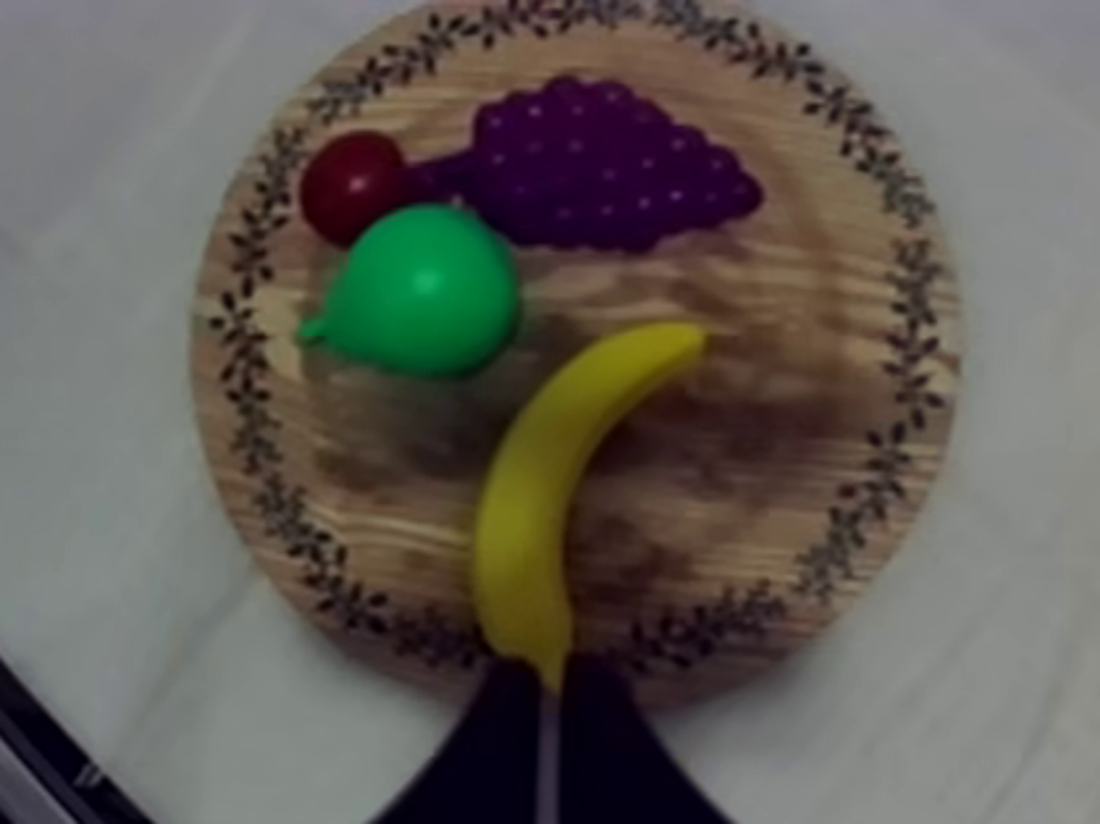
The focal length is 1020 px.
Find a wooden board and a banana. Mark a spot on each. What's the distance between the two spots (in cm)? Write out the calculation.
Wooden board: pixel (752, 494), depth ≈ 38.0 cm
Banana: pixel (636, 360), depth ≈ 35.9 cm
Offset across the image ≈ 6.5 cm
Depth offset = 38.0 − 35.9 = 2.1 cm
Straight-line distance = √(offset across the image² + depth offset²) = √(6.5² + 2.1²) = 6.8 cm
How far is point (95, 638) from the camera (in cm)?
39.1
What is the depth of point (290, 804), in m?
0.383
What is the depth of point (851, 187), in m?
0.385
